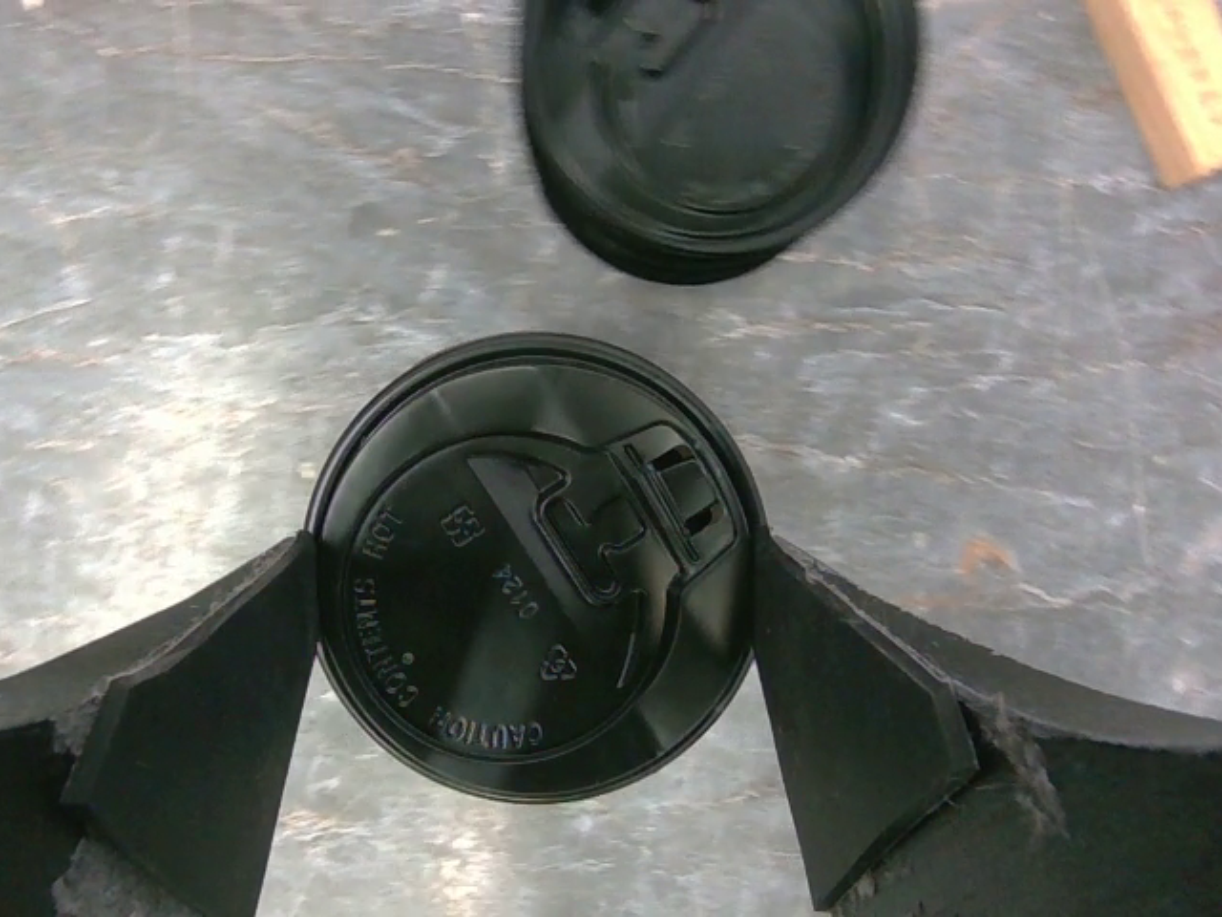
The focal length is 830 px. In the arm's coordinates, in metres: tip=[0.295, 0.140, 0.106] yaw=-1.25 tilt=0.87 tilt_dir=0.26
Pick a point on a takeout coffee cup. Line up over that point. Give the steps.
Takeout coffee cup: at (535, 575)
Where the gripper would land: (533, 553)
Offset right in the image ≈ 0.000 m
Offset up in the image ≈ -0.003 m
Image right, in the arm's axes = (cos(yaw), sin(yaw)) = (cos(-1.25), sin(-1.25)) = (0.315, -0.949)
Image up, in the arm's axes = (-sin(yaw), cos(yaw)) = (0.949, 0.315)
Move = offset right * image right + offset up * image up = 0.000 * (0.315, -0.949) + (-0.003) * (0.949, 0.315) = (-0.003, -0.001) m
New position = tip + move = (0.295, 0.140) + (-0.003, -0.001) = (0.292, 0.139) m
Length of the move = sqrt((-0.003)^2 + (-0.001)^2) = 0.003 m
Lined up before the move (within 0.02 m)? 0.003 < 0.02, so yes
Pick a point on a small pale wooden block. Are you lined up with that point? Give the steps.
Small pale wooden block: at (1179, 79)
Where the gripper would land: (533, 553)
Offset right in the image ≈ 0.197 m
Offset up in the image ≈ 0.127 m
Image right, in the arm's axes = (cos(yaw), sin(yaw)) = (cos(-1.25), sin(-1.25)) = (0.315, -0.949)
Image up, in the arm's axes = (-sin(yaw), cos(yaw)) = (0.949, 0.315)
Move = offset right * image right + offset up * image up = 0.197 * (0.315, -0.949) + 0.127 * (0.949, 0.315) = (0.183, -0.147) m
New position = tip + move = (0.295, 0.140) + (0.183, -0.147) = (0.478, -0.007) m
Length of the move = sqrt(0.183^2 + (-0.147)^2) = 0.235 m
Lined up (within 0.02 m)? 0.235 >= 0.02, so no
